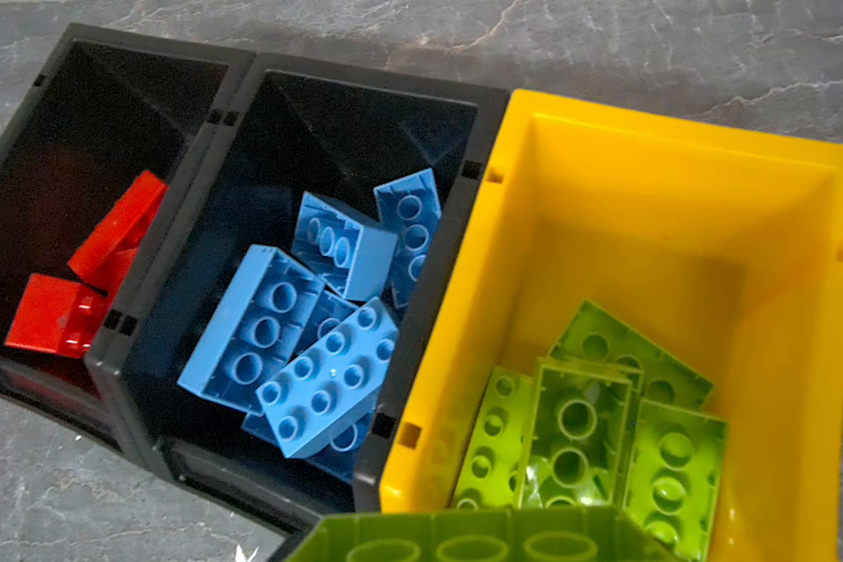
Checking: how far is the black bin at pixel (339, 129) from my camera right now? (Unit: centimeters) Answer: 22.9 centimeters
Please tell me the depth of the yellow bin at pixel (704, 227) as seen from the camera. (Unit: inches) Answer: 7.9 inches
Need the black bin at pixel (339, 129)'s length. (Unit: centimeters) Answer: 18.3 centimeters
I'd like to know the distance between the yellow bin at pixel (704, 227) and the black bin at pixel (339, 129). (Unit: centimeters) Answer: 17.5 centimeters
